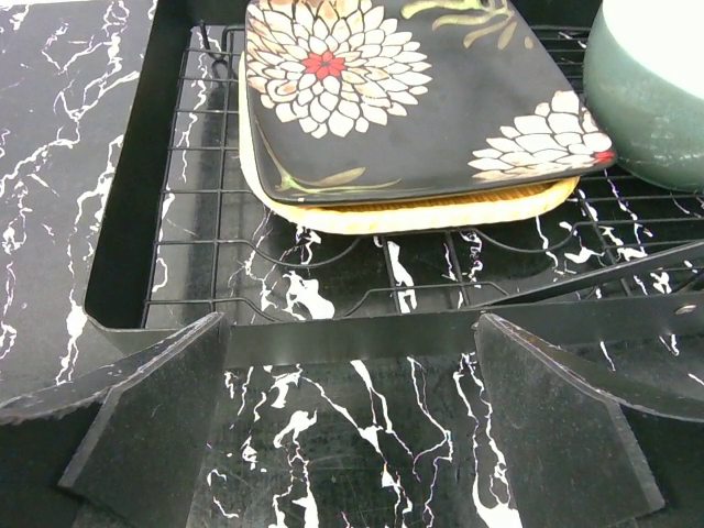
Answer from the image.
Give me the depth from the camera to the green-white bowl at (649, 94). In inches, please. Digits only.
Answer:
8.8
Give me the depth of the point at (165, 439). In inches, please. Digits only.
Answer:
3.9
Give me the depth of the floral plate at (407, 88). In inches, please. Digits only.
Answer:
10.9
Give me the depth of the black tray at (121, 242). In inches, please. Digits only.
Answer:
7.5
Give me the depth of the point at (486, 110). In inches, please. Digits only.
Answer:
10.4
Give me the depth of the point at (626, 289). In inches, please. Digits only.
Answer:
9.4
